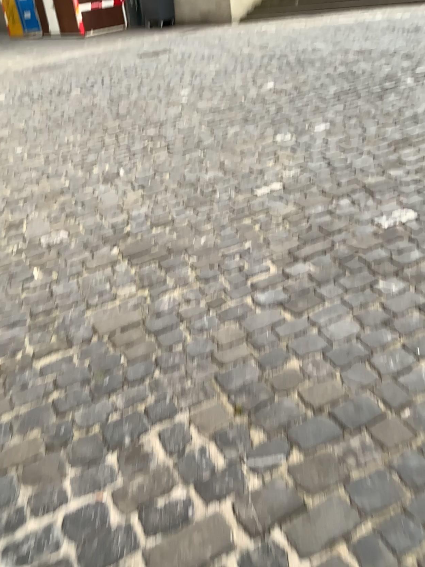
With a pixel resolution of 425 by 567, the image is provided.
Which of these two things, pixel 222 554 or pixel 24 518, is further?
pixel 24 518

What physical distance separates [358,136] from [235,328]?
8.72 feet

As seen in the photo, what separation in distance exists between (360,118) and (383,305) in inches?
117

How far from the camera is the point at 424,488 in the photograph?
153 cm

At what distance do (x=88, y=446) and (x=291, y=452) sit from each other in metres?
0.69

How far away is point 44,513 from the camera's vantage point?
169cm

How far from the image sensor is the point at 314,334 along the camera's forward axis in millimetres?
2208

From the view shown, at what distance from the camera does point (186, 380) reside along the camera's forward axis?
209 cm

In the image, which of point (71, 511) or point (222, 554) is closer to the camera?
point (222, 554)

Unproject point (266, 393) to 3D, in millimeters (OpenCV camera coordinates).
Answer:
(191, 392, 1961)

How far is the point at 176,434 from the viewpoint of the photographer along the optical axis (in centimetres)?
186

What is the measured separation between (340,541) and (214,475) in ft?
1.40

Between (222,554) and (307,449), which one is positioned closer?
(222,554)

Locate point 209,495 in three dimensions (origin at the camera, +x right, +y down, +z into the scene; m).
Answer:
(-0.01, 0.63, 1.63)

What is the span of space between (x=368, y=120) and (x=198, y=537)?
4025 mm

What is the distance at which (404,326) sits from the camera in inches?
84.8

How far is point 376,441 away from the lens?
1695 millimetres

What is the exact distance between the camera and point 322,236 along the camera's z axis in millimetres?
2917

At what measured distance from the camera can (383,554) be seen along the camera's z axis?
1.38 m

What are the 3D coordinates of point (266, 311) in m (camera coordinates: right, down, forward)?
(0.23, 0.12, 2.40)

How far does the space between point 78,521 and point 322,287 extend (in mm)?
1411
